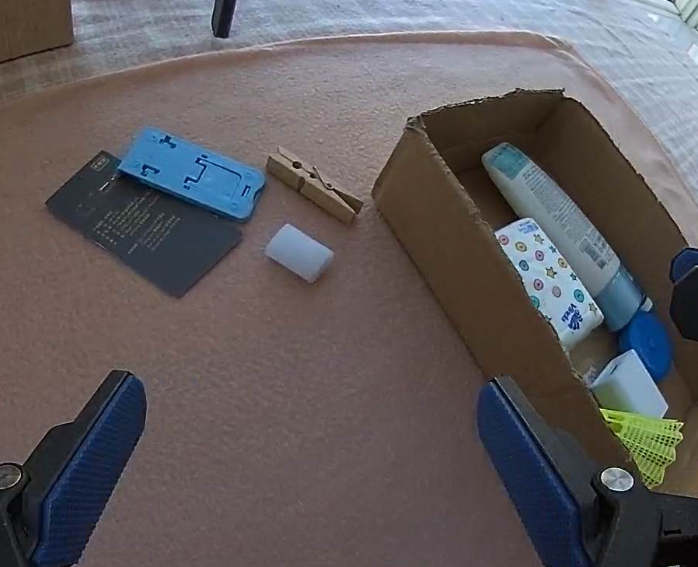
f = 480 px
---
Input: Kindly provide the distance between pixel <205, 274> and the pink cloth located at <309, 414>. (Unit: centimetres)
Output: 8.4 centimeters
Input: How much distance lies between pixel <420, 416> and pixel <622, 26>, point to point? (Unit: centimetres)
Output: 84.9 centimeters
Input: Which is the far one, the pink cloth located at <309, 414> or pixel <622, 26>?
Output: pixel <622, 26>
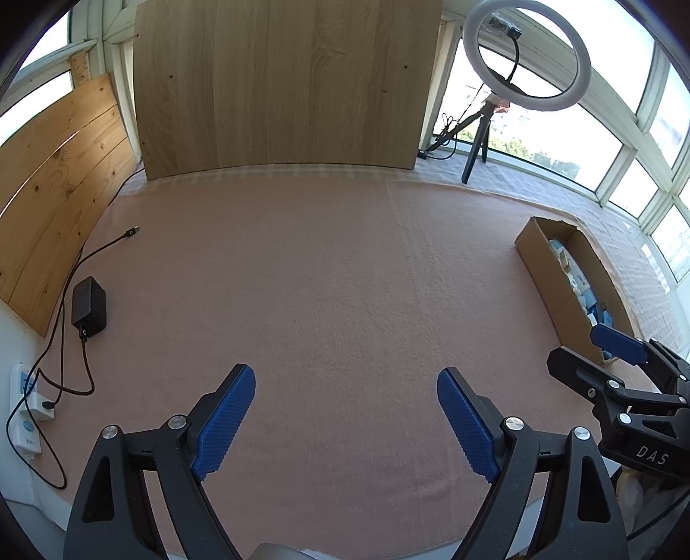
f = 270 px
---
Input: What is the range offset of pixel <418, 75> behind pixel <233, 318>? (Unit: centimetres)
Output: 7.1 centimeters
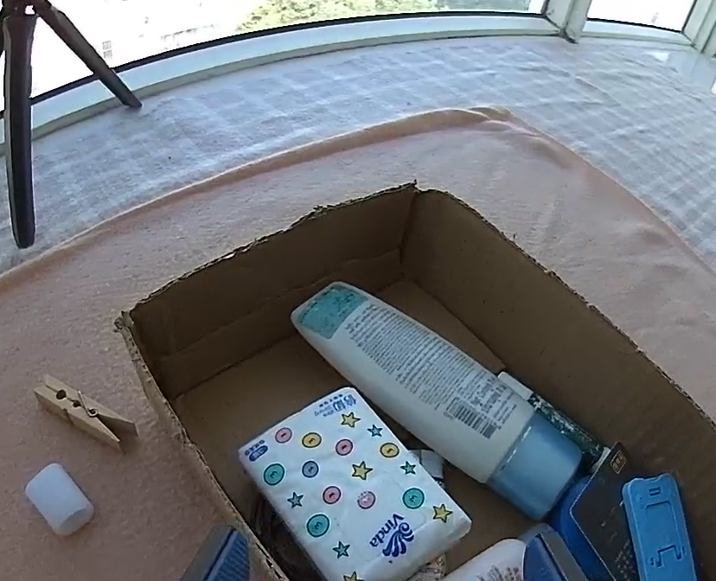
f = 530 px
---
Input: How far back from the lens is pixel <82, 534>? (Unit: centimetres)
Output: 18.8 centimeters
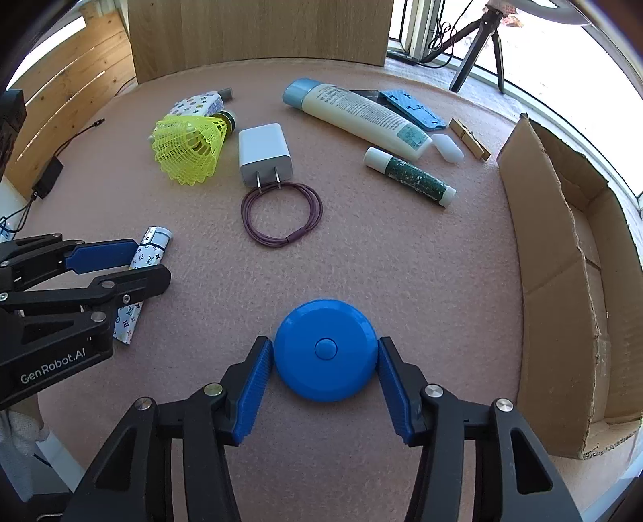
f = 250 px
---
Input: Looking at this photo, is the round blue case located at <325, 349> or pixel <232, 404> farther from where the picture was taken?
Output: the round blue case located at <325, 349>
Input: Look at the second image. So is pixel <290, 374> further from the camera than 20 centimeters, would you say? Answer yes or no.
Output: yes
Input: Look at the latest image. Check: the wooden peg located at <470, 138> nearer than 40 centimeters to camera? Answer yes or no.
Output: yes
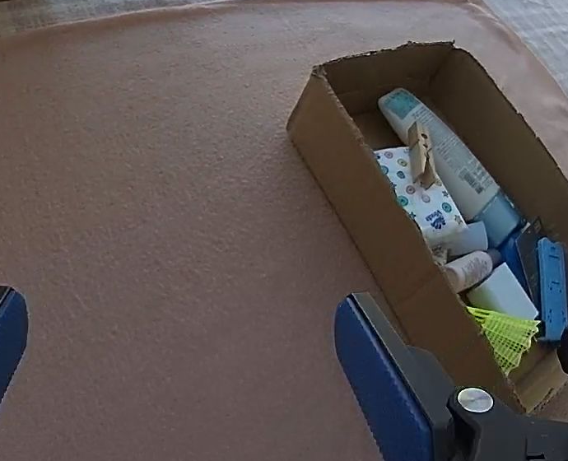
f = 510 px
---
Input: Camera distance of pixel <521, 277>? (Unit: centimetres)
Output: 34.7 centimeters
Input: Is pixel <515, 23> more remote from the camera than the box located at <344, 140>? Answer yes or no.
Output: yes
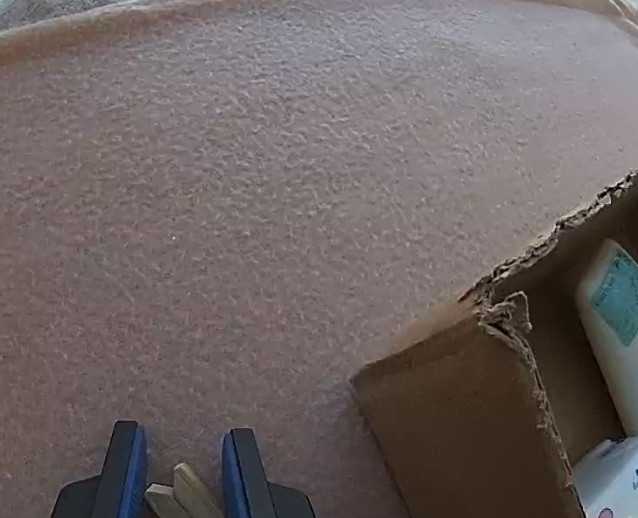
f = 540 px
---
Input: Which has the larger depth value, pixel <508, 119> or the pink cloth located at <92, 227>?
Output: pixel <508, 119>
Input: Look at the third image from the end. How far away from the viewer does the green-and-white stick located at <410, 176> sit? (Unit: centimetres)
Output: 15.4 centimeters
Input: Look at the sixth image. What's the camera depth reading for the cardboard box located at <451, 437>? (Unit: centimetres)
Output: 10.6 centimeters
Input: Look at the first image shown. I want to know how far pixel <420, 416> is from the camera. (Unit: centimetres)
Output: 22.8 centimeters
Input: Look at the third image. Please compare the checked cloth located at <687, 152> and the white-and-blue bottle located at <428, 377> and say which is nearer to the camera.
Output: the white-and-blue bottle
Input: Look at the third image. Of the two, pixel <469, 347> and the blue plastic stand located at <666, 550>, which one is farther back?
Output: pixel <469, 347>
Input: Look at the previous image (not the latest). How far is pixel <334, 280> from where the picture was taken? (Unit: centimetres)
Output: 31.9 centimeters
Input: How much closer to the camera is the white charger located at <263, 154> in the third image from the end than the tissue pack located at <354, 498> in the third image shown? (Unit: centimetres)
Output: 2.6 centimeters
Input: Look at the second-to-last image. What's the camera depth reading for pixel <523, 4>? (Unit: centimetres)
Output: 67.1 centimeters
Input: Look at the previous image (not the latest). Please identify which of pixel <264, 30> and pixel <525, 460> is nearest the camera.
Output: pixel <525, 460>
